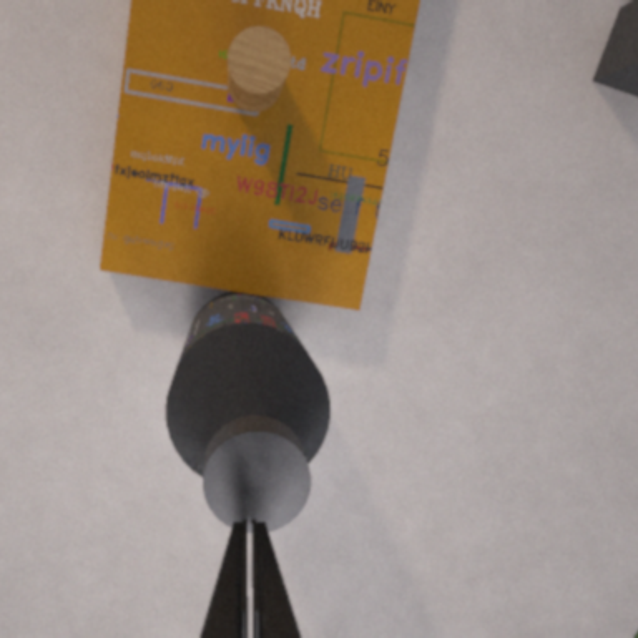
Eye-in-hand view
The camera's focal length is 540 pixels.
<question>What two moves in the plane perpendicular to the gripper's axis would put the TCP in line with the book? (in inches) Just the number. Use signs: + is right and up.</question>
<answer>0.2, 4.6</answer>
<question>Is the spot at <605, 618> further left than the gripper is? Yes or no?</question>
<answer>no</answer>
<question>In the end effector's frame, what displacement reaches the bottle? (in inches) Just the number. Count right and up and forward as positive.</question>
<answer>0.0, 1.2, 1.5</answer>
